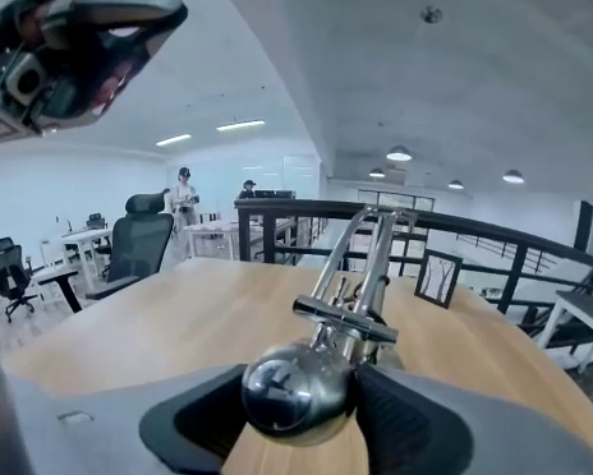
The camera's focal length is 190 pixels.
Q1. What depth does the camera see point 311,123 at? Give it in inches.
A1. Close to 100.7 in.

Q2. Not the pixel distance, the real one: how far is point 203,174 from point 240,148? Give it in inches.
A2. ~56.2 in

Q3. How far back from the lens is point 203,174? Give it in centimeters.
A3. Its depth is about 567.4 cm.

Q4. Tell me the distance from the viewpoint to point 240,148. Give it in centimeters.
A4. 532.3 cm or so.

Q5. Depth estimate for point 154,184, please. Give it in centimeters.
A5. I'd estimate 563.6 cm.

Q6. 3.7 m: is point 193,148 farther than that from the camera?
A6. Yes

